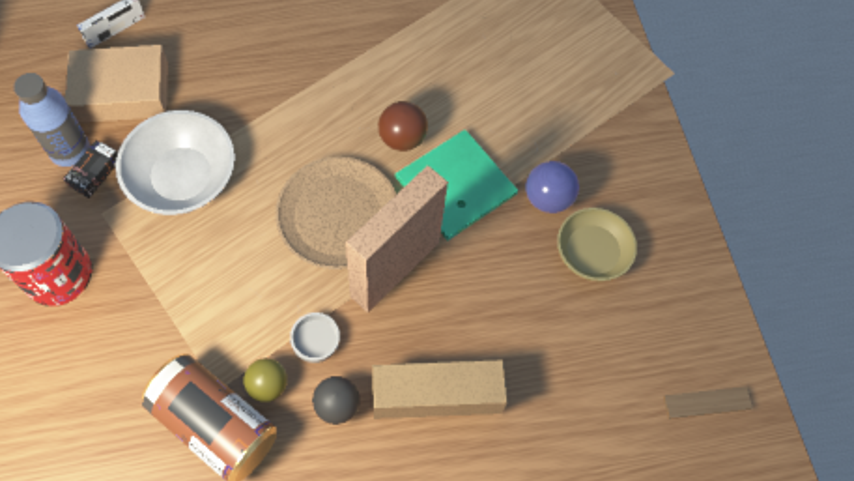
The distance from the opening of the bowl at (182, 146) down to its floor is 3.0 centimeters.
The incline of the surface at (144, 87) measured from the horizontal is 0 degrees.
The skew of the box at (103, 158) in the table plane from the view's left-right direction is 60 degrees.
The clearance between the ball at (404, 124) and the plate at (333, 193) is 2.8 centimeters.
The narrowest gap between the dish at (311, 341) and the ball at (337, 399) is 2.2 centimeters.
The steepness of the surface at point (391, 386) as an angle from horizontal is 0 degrees.
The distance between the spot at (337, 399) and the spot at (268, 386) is 7.0 centimeters.
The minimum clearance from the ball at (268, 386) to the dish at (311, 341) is 2.0 centimeters.
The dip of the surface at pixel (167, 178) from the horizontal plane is 0 degrees.
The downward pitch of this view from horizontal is 67 degrees.
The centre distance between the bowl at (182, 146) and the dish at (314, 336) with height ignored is 25.0 centimeters.
